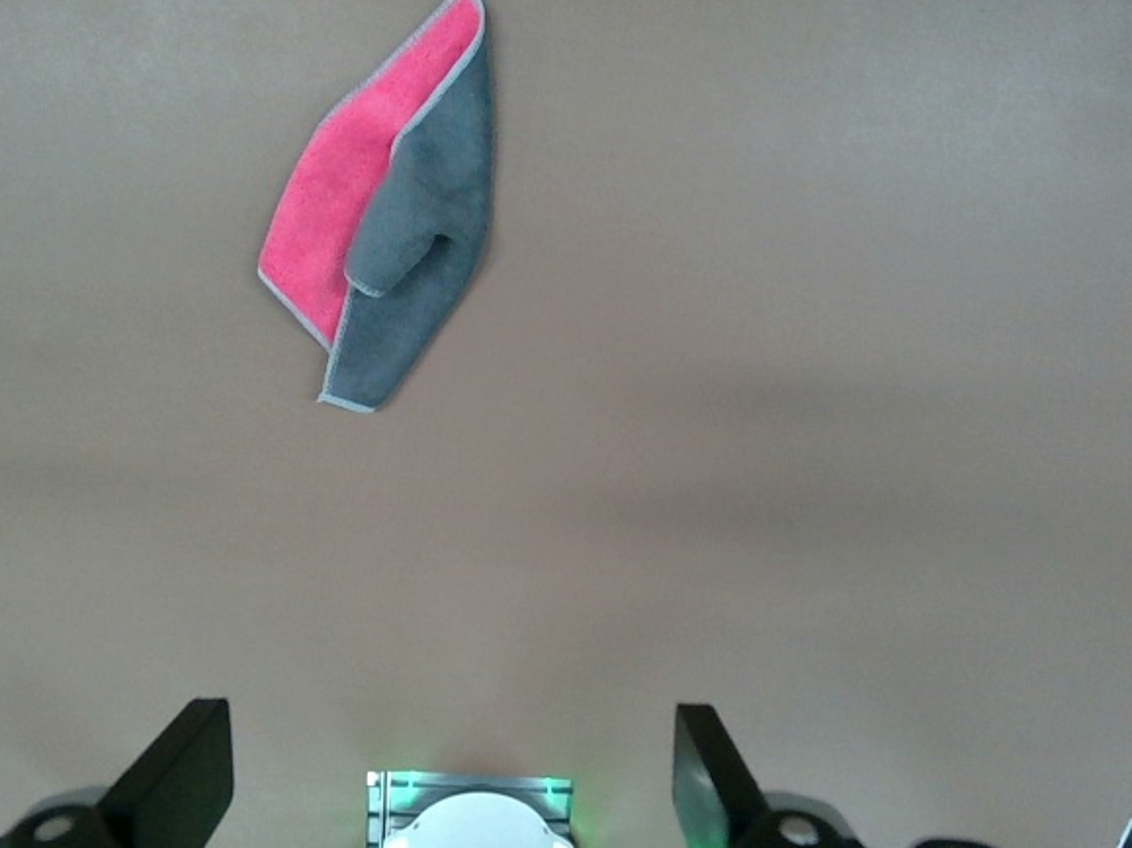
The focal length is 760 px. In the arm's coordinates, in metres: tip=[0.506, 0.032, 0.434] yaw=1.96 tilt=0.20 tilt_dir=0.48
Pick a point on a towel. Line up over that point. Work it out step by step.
Towel: at (378, 233)
Spot straight below the gripper: (480, 346)
Gap right in the picture: about -0.068 m
Gap up in the picture: about 0.086 m
Picture right, in the arm's axes = (cos(yaw), sin(yaw)) = (cos(1.96), sin(1.96)) = (-0.379, 0.925)
Picture up, in the arm's axes = (-sin(yaw), cos(yaw)) = (-0.925, -0.379)
Move = gap right * picture right + gap up * picture up = -0.068 * (-0.379, 0.925) + 0.086 * (-0.925, -0.379) = (-0.054, -0.095) m
Target = tip + move = (0.506, 0.032) + (-0.054, -0.095) = (0.452, -0.063) m
Length of the move = sqrt((-0.054)^2 + (-0.095)^2) = 0.109 m
Lined up before the move (within 0.02 m)? 0.109 >= 0.02, so no
